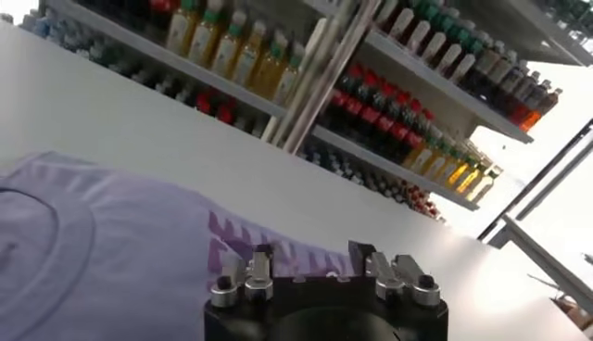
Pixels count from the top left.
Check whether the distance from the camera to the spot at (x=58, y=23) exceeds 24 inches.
yep

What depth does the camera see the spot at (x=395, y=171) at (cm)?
119.6 centimetres

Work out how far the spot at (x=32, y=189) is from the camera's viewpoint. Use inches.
9.1 inches

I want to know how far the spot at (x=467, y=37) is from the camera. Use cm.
104.6 centimetres

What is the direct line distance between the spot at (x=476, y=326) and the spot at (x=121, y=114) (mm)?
532 millimetres

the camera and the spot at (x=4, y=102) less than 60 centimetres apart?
yep

